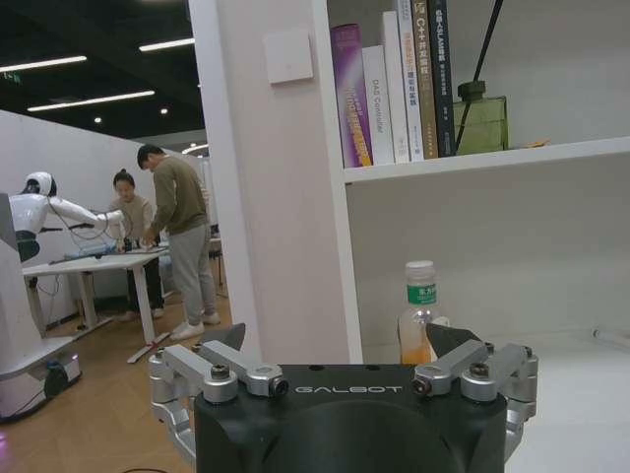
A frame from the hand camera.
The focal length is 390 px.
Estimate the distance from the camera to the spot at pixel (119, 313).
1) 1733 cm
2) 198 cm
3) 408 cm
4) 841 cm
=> 3
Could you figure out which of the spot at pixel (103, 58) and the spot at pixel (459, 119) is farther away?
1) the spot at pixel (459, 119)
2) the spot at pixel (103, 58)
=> 2
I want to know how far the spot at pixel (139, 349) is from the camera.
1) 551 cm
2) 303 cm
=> 2
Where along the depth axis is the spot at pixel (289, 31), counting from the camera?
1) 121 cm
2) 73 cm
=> 2
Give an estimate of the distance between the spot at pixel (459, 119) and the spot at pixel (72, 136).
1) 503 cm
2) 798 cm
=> 1
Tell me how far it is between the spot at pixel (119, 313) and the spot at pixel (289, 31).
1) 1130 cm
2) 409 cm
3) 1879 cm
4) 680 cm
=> 2
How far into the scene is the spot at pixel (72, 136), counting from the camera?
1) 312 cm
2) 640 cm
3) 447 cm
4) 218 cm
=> 3
